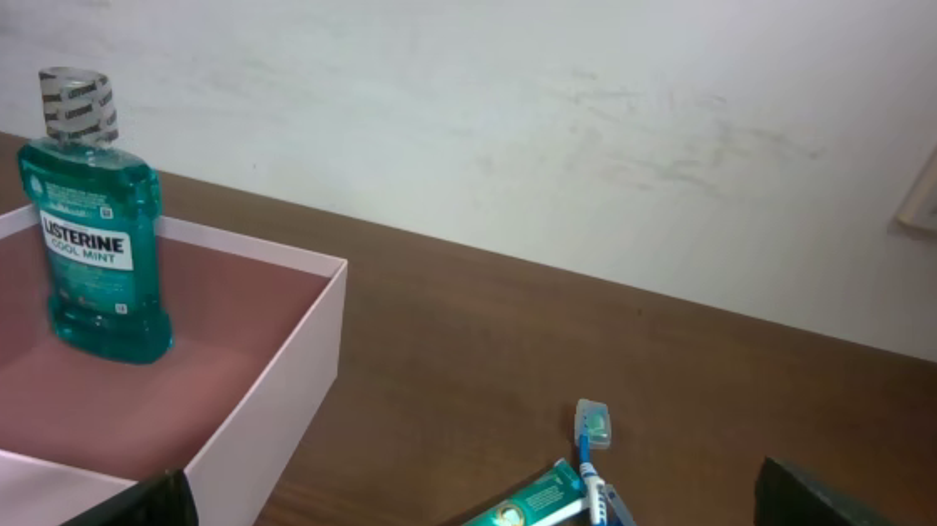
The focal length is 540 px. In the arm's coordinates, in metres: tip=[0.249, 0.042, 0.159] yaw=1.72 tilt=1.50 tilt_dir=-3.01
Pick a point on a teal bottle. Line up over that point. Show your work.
Teal bottle: at (89, 182)
Spot straight below the gripper: below the picture
Offset right in the picture ≈ -0.195 m
Offset up in the picture ≈ 0.217 m
Picture right, in the arm's axes = (cos(yaw), sin(yaw)) = (cos(1.72), sin(1.72)) = (-0.149, 0.989)
Picture up, in the arm's axes = (-sin(yaw), cos(yaw)) = (-0.989, -0.149)
Move = offset right · picture right + offset up · picture up = -0.195 · (-0.149, 0.989) + 0.217 · (-0.989, -0.149) = (-0.186, -0.225) m
Target = tip + move = (0.249, 0.042) + (-0.186, -0.225) = (0.063, -0.183) m
Distance to move = √((-0.186)² + (-0.225)²) = 0.292 m
Already lined up (within 0.02 m)? 0.292 ≥ 0.02, so no
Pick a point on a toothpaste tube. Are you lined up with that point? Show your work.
Toothpaste tube: at (550, 501)
Spot straight below the gripper: below the picture
Offset right in the picture ≈ 0.085 m
Offset up in the picture ≈ 0.148 m
Picture right, in the arm's axes = (cos(yaw), sin(yaw)) = (cos(1.72), sin(1.72)) = (-0.149, 0.989)
Picture up, in the arm's axes = (-sin(yaw), cos(yaw)) = (-0.989, -0.149)
Move = offset right · picture right + offset up · picture up = 0.085 · (-0.149, 0.989) + 0.148 · (-0.989, -0.149) = (-0.159, 0.062) m
Target = tip + move = (0.249, 0.042) + (-0.159, 0.062) = (0.090, 0.104) m
Distance to move = √((-0.159)² + 0.062²) = 0.171 m
Lined up (within 0.02 m)? 0.171 ≥ 0.02, so no
